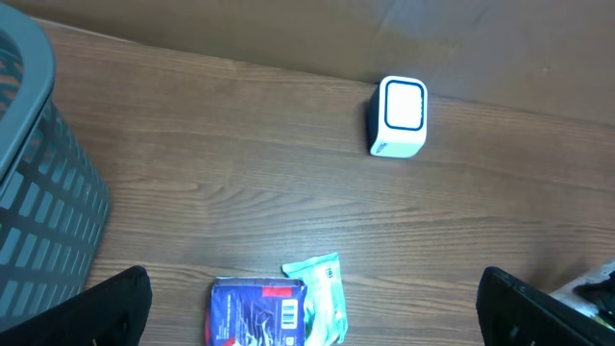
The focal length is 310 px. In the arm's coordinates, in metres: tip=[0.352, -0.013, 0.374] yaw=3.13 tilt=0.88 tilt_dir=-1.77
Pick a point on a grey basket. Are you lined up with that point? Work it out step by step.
Grey basket: pixel (54, 191)
Spot straight below the gripper: (249, 301)
Gap right in the image ≈ -0.192 m
Gap up in the image ≈ 0.090 m
Image right, in the arm's axes = (cos(yaw), sin(yaw)) = (cos(3.13), sin(3.13)) = (-1.000, 0.012)
Image up, in the arm's axes = (-sin(yaw), cos(yaw)) = (-0.012, -1.000)
Move = gap right × image right + gap up × image up = -0.192 × (-1.000, 0.012) + 0.090 × (-0.012, -1.000) = (0.191, -0.092) m
Goal = tip + move = (0.352, -0.013) + (0.191, -0.092) = (0.543, -0.105) m
Distance to move = √(0.191² + (-0.092)²) = 0.212 m
Lined up (within 0.02 m)? 0.212 ≥ 0.02, so no
